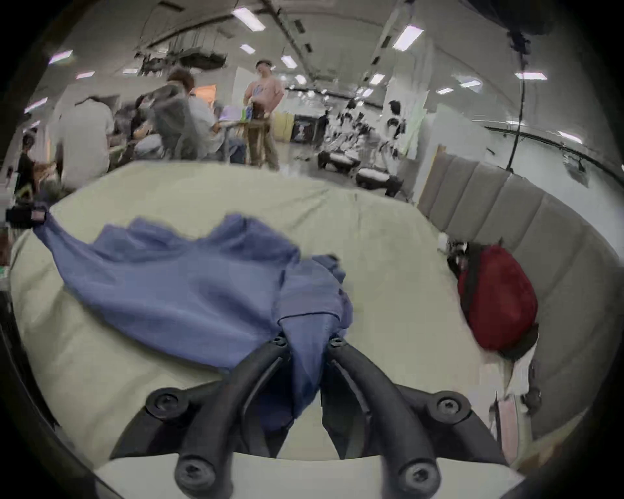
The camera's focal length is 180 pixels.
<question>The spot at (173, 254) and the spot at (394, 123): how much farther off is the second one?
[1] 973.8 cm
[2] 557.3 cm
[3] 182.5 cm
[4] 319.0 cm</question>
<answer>[3]</answer>
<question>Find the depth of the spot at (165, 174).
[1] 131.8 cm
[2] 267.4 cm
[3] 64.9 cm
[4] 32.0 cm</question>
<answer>[3]</answer>
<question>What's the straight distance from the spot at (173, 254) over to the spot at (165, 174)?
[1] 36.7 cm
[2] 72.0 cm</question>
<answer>[2]</answer>
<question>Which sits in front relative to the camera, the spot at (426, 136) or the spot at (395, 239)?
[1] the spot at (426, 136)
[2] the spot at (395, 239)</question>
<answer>[2]</answer>
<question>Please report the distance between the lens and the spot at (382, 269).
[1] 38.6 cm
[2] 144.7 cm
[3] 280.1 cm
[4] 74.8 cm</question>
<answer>[1]</answer>
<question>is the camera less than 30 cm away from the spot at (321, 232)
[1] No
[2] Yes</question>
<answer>[1]</answer>
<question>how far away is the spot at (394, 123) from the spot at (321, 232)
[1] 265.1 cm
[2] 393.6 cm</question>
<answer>[1]</answer>
